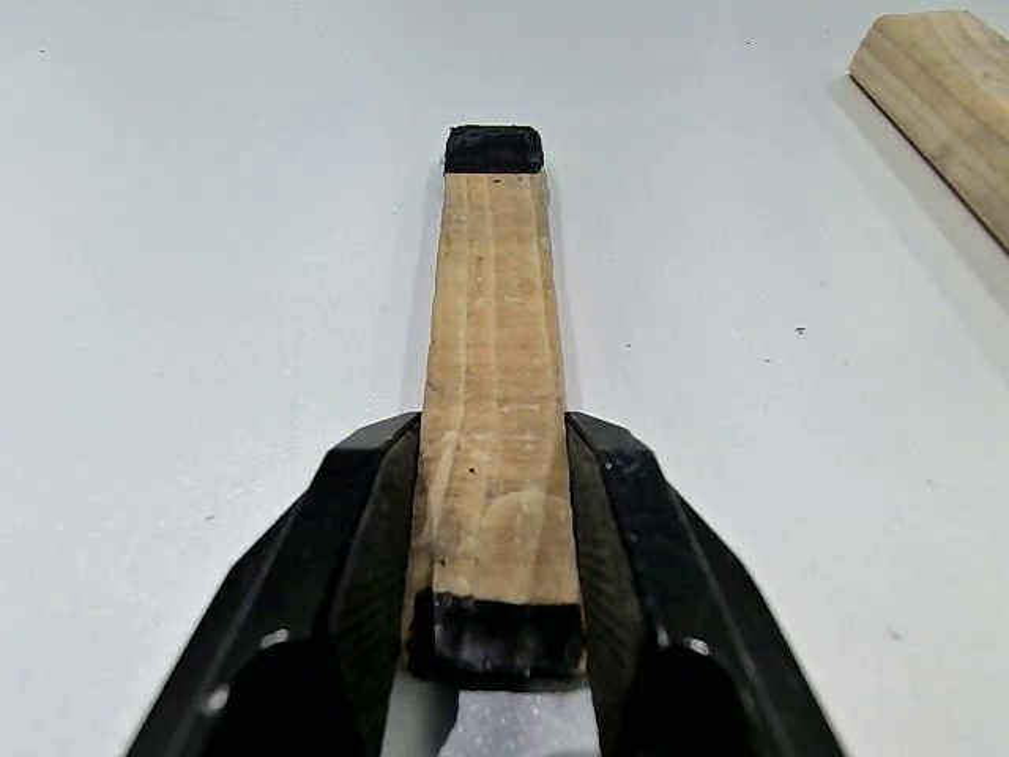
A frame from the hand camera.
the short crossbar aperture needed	29 millimetres.
